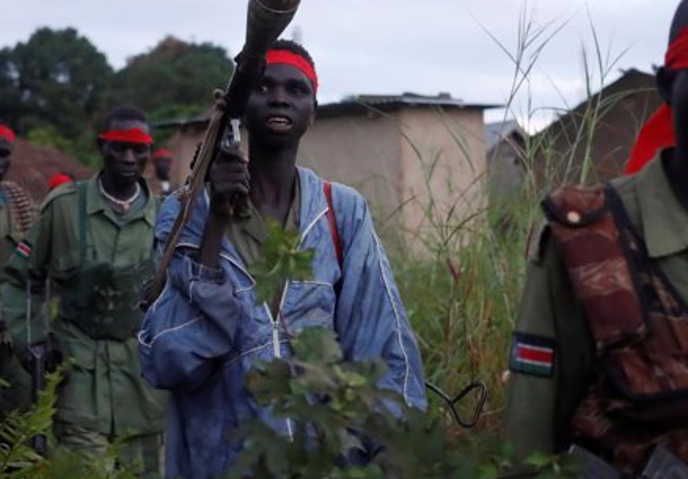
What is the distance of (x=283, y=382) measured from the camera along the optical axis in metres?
2.59

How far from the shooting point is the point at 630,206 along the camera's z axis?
2.79 metres

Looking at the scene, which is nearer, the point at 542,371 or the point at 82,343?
the point at 542,371

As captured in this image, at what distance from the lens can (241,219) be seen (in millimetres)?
4015

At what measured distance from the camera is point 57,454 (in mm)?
3139

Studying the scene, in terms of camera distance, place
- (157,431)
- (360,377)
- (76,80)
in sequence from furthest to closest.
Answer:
(76,80) → (157,431) → (360,377)

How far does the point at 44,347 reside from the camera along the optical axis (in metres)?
6.95

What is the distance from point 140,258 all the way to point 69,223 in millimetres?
367

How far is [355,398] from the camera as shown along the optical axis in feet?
8.44

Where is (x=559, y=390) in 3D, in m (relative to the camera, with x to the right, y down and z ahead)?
(0.39, 0.27, 2.76)

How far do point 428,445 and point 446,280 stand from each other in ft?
14.3

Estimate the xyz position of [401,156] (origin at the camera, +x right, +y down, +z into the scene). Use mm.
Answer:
(422, -613, 11362)

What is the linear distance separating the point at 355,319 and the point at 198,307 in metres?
0.43

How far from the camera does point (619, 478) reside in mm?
2612

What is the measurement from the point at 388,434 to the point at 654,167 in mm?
722

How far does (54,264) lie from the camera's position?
7.01 m

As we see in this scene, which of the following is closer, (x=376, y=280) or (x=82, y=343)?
(x=376, y=280)

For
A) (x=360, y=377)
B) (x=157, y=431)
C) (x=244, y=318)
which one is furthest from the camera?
(x=157, y=431)

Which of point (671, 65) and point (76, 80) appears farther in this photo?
point (76, 80)

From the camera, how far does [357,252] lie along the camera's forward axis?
4.04 metres

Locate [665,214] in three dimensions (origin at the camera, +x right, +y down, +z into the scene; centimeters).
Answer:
(57, -4, 275)

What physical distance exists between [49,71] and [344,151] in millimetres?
23234

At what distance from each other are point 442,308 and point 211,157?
3.00m
